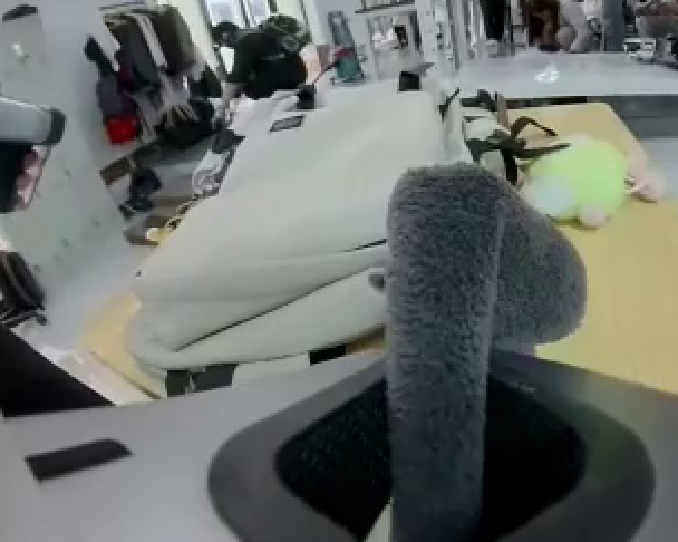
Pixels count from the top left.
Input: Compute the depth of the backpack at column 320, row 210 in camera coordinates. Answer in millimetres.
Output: 226 millimetres
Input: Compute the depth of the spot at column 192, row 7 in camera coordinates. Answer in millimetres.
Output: 3641 millimetres
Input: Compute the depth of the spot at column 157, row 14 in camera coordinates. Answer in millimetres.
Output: 2702 millimetres
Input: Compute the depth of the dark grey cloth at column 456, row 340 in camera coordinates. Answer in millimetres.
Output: 71 millimetres
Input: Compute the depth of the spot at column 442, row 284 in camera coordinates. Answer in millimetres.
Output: 71 millimetres
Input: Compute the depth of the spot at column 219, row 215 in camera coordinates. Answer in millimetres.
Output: 275 millimetres
